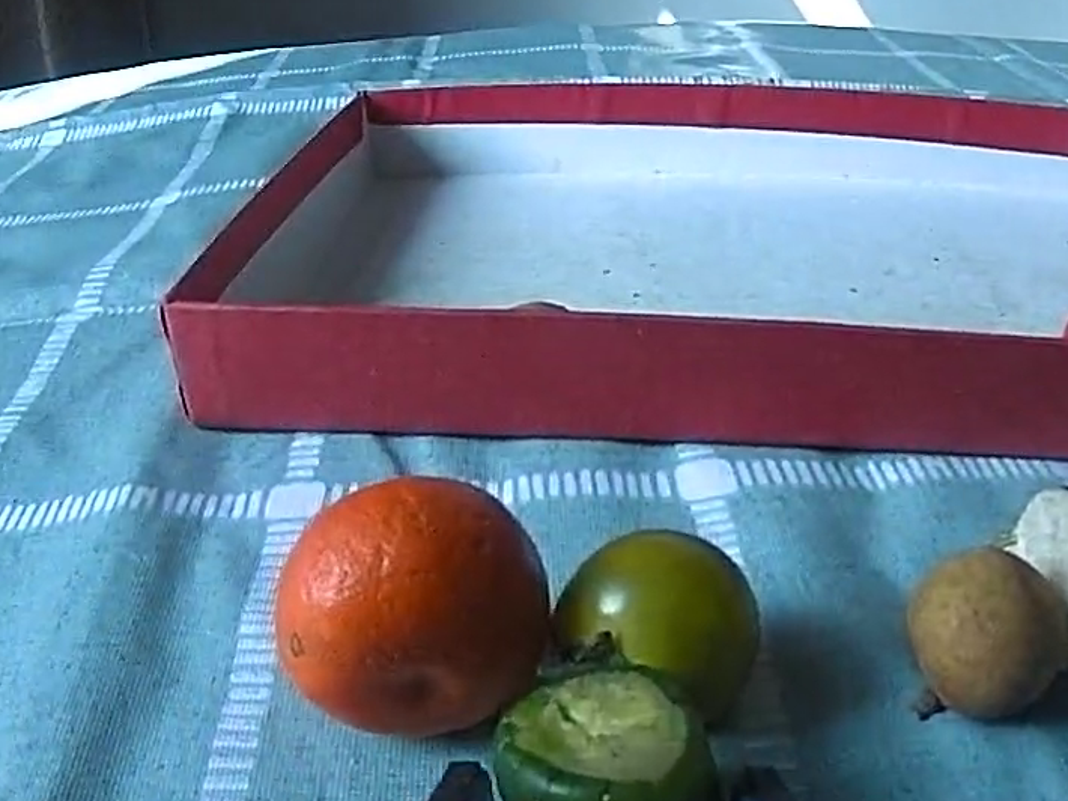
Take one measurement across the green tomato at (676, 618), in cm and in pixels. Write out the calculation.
Physical size: about 3.3 cm
Edges: (576, 568), (757, 660)
Size in the image = sqrt((757 - 576)^2 + (660 - 568)^2) = 203 px
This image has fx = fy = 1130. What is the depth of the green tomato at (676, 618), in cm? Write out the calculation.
Depth = focal length * physical size / size in the image = 1130 * 3.3 / 203 = 18.4 cm
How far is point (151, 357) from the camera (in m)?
0.29
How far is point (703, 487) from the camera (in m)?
0.24
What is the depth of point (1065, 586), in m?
0.19
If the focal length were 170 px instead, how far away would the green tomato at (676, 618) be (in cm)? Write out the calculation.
Depth = focal length * physical size / size in the image = 170 * 3.3 / 203 = 2.8 cm
